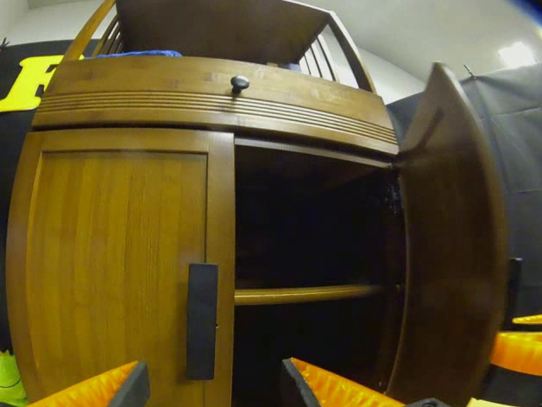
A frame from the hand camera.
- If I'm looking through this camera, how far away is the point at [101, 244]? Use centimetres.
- 26.1 centimetres.
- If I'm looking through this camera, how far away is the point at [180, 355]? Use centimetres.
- 26.3 centimetres.
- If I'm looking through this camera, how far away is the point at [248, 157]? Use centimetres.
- 42.2 centimetres.
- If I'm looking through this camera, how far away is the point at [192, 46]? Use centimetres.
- 72.1 centimetres.
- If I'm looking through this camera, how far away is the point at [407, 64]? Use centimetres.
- 204.5 centimetres.
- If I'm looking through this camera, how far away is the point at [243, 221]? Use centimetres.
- 70.8 centimetres.
